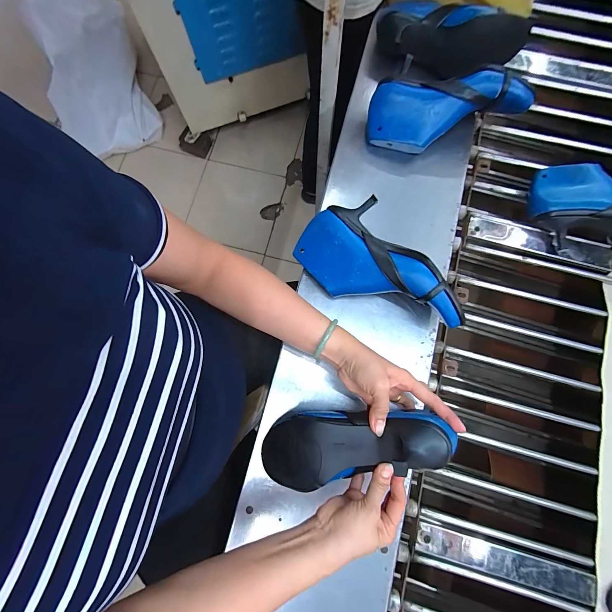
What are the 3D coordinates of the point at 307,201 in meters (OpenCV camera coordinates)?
(0.005, -0.482, 1.366)

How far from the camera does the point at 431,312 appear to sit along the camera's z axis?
495 mm

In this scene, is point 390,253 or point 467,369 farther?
point 467,369

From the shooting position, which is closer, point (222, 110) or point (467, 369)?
point (467, 369)

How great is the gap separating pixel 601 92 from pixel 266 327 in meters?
0.88

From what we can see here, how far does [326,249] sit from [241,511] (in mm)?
417

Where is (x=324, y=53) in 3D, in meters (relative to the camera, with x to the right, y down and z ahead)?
(0.033, -0.456, 0.539)

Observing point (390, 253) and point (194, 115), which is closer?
point (390, 253)

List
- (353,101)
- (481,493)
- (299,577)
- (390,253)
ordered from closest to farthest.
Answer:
(299,577), (390,253), (353,101), (481,493)

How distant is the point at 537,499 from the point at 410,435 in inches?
13.08

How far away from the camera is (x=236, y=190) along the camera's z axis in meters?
1.41

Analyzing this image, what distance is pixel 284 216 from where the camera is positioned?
1378mm

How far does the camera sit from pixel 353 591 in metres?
0.42

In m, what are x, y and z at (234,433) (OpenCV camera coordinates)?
(-0.111, 0.198, 0.458)

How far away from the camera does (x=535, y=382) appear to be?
0.76 m

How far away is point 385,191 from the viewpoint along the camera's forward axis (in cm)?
53.6

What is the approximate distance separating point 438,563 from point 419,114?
2.377ft

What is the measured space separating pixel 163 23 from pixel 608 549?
1.63 meters

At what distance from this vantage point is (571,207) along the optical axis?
0.53m

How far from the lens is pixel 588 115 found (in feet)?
2.04

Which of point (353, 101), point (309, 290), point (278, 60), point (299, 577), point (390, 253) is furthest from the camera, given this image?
point (278, 60)

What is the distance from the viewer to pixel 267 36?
42.89 inches

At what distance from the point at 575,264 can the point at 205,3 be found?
1.25 meters
